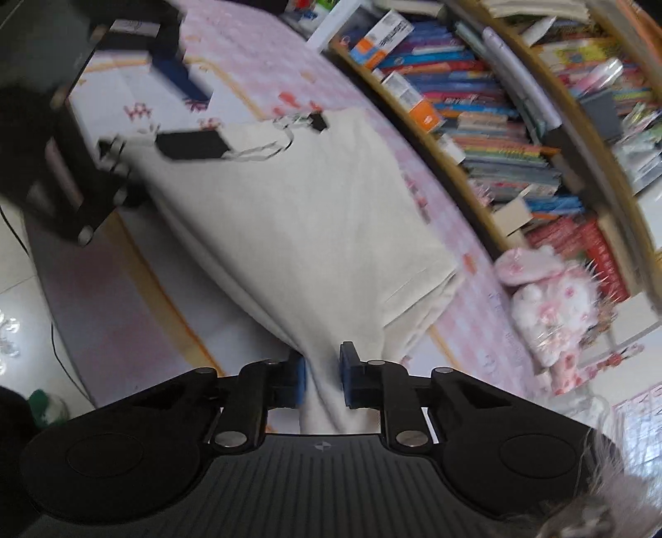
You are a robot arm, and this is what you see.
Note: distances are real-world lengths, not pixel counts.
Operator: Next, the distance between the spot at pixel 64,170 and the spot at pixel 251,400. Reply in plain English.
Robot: As the crow flies, the spot at pixel 64,170 to the spot at pixel 251,400 is 10.3 centimeters.
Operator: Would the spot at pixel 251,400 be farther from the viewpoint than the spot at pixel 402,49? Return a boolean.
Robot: false
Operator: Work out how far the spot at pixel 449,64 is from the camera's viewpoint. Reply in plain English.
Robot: The estimated depth of the spot at pixel 449,64 from the camera is 47.4 centimeters.
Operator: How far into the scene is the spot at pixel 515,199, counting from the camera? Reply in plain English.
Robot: In camera coordinates, the spot at pixel 515,199 has a depth of 49.5 centimeters.
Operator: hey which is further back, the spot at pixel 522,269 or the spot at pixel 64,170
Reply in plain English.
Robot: Given the spot at pixel 522,269 and the spot at pixel 64,170, the farther one from the lens is the spot at pixel 522,269.
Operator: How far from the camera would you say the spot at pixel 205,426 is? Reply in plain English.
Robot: In camera coordinates, the spot at pixel 205,426 has a depth of 6.2 centimeters.
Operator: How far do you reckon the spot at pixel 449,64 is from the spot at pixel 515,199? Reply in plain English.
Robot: The distance separating the spot at pixel 449,64 and the spot at pixel 515,199 is roughly 30.1 centimeters.
